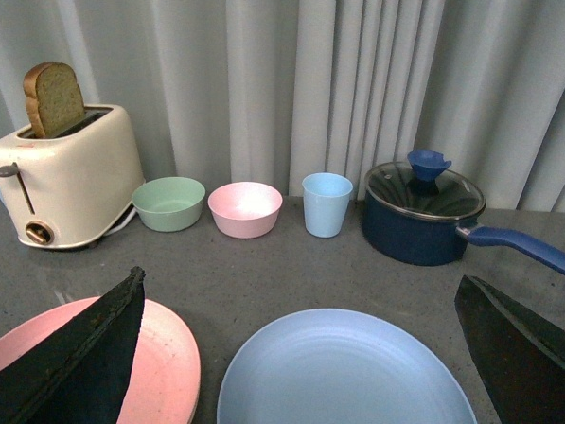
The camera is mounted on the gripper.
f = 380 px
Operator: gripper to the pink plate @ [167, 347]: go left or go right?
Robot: Hmm, left.
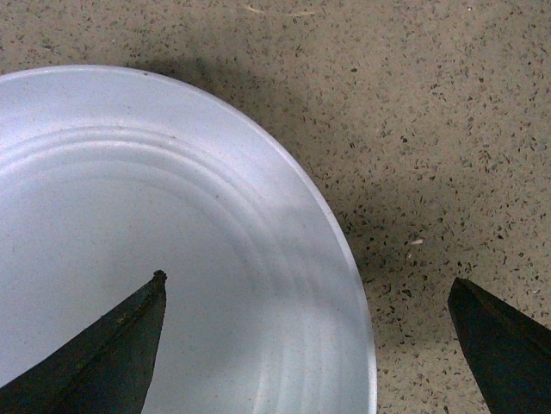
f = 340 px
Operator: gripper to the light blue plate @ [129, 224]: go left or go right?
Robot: Hmm, left.
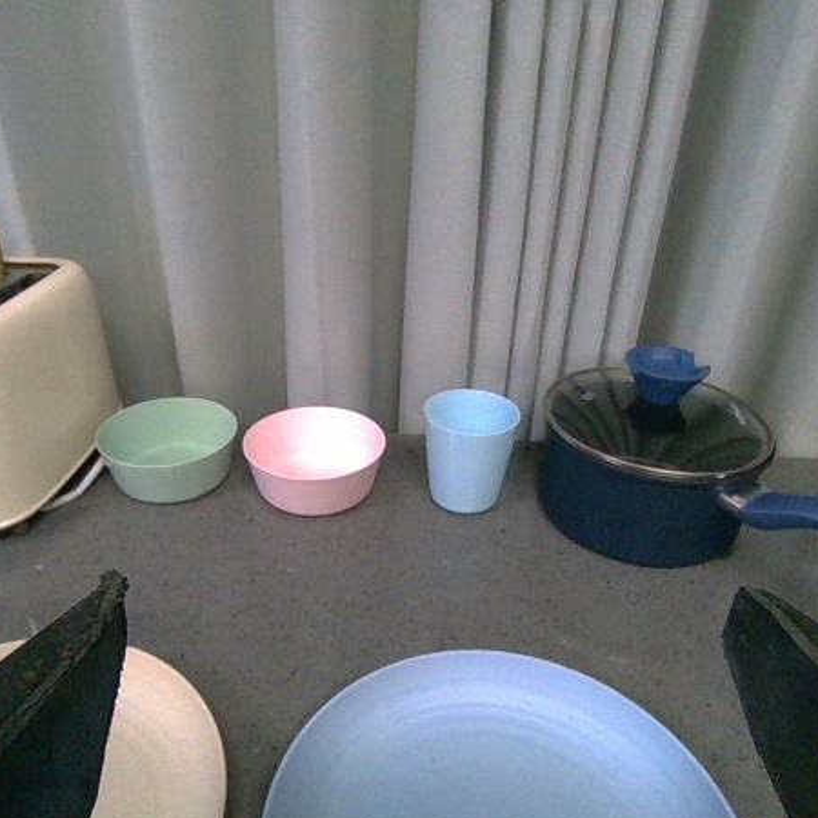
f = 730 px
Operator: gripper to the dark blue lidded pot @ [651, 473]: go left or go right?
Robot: Hmm, right.
